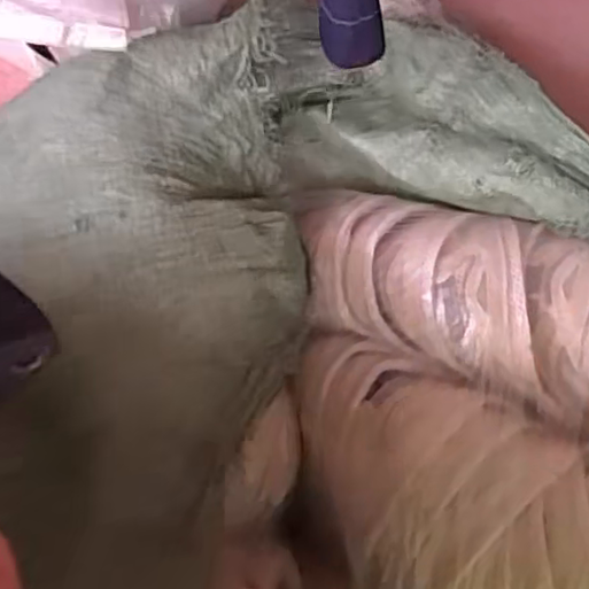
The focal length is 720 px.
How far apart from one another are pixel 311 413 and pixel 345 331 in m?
0.06

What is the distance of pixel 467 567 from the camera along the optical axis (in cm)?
44.0

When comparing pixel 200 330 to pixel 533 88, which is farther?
pixel 533 88

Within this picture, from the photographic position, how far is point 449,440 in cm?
45.4

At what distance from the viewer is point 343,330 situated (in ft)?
1.66

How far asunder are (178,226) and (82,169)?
3.53 inches

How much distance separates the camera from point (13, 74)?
671 millimetres

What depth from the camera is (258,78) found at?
1.768 feet

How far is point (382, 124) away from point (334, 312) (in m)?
0.16

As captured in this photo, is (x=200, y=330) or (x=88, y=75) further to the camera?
(x=88, y=75)

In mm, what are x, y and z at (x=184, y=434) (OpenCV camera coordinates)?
(-54, 68, 389)

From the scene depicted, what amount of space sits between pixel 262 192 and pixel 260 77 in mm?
88

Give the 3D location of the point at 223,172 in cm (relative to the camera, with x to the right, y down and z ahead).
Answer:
(-5.2, -9.3, 54.3)

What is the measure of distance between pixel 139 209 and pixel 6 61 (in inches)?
10.99

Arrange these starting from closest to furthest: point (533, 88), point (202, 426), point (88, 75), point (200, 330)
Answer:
1. point (202, 426)
2. point (200, 330)
3. point (533, 88)
4. point (88, 75)

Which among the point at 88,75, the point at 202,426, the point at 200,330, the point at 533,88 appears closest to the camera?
the point at 202,426

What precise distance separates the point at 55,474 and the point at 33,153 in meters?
0.26

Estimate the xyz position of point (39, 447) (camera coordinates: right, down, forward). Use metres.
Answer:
(-0.133, 0.078, 0.418)

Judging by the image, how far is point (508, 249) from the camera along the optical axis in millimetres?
467

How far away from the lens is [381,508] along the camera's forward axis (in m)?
0.47

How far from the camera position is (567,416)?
445mm

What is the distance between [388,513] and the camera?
0.46 meters

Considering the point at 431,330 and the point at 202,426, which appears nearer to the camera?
the point at 202,426
